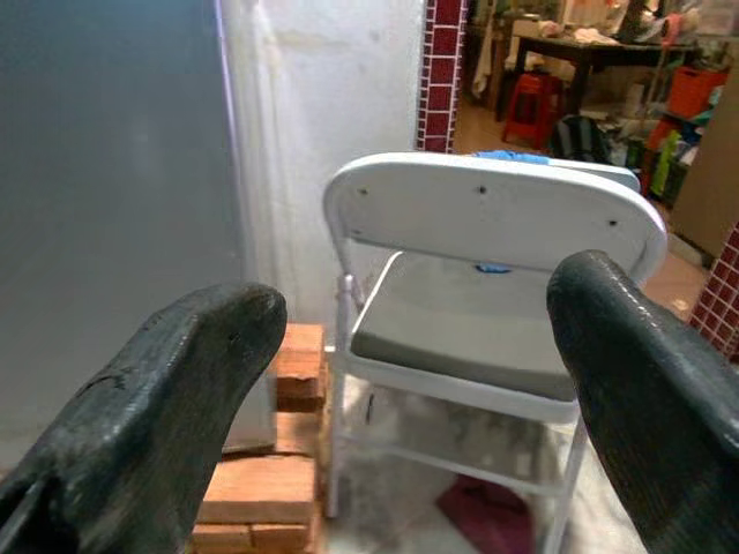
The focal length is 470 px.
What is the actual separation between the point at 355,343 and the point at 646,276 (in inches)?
17.30

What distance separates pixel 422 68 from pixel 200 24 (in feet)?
1.702

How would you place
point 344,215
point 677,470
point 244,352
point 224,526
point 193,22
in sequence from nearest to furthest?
point 677,470 < point 244,352 < point 193,22 < point 344,215 < point 224,526

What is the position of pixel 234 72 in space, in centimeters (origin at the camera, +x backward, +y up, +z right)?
(-53.4, 22.9, -15.3)

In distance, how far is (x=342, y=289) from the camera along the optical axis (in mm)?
769

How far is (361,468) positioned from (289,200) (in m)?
0.613

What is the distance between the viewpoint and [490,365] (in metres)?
0.716

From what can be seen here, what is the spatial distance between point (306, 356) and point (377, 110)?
1.735 ft

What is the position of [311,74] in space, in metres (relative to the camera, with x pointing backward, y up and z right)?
(-0.909, 0.384, -0.112)

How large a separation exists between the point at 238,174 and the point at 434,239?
261 millimetres

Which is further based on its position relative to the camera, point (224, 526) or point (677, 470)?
point (224, 526)

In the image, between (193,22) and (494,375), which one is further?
(494,375)

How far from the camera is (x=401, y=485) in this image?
982mm

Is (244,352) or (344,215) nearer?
(244,352)

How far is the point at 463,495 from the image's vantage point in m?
0.951

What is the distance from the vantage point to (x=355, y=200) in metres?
0.595

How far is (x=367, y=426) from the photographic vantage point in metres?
1.116

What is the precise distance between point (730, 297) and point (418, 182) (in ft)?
3.975

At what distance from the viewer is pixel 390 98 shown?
3.052 ft

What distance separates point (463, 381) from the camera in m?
0.706

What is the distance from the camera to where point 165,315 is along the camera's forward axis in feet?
0.239

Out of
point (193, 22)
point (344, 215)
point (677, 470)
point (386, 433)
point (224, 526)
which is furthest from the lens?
point (386, 433)

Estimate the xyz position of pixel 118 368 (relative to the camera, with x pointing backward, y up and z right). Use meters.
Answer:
(-0.064, -0.014, -0.034)
